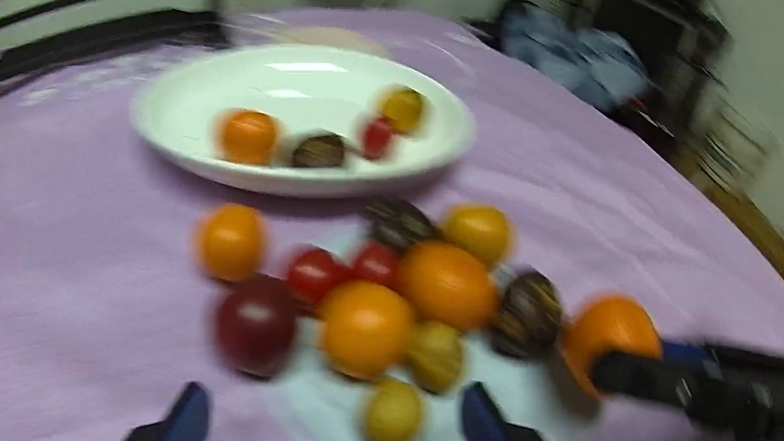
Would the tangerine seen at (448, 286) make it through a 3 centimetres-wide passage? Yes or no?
No.
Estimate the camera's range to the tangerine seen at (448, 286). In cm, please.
17.5 centimetres.
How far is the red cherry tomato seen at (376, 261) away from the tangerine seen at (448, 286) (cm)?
3.6 centimetres.
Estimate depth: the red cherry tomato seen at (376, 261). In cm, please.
19.4 centimetres.
